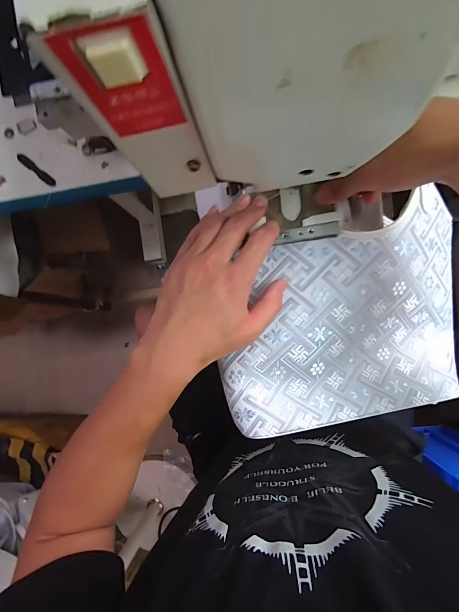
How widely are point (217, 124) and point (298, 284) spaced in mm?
198

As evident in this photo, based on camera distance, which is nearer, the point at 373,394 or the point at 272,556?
the point at 272,556

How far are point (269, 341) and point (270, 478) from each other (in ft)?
0.456

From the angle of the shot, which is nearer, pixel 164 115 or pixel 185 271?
pixel 164 115

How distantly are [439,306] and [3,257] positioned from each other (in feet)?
2.719

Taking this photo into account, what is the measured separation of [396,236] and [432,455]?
1.605 feet

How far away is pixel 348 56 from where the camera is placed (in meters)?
0.124

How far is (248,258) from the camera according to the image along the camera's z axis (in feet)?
0.901

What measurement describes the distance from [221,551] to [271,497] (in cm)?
6.5

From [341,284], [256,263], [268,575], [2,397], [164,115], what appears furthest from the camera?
[2,397]

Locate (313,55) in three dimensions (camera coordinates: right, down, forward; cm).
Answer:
(3.1, -8.9, 12.2)

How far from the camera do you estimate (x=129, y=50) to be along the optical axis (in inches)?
4.51

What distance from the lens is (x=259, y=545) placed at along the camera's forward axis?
21.0 cm

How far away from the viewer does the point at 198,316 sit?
0.877 ft

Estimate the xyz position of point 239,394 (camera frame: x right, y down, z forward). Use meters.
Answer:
(0.013, 0.099, 0.330)

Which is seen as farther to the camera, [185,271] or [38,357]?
[38,357]

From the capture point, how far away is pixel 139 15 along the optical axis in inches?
4.13

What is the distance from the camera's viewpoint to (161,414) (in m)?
0.277

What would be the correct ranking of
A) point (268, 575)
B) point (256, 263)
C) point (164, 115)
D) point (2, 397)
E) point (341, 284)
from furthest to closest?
point (2, 397) > point (341, 284) > point (256, 263) > point (268, 575) > point (164, 115)

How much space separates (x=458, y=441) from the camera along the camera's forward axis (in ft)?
1.950

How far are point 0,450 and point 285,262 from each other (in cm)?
115.0

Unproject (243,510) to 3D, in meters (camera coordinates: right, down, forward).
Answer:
(0.013, 0.177, 0.248)

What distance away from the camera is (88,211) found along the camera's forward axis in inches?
37.76
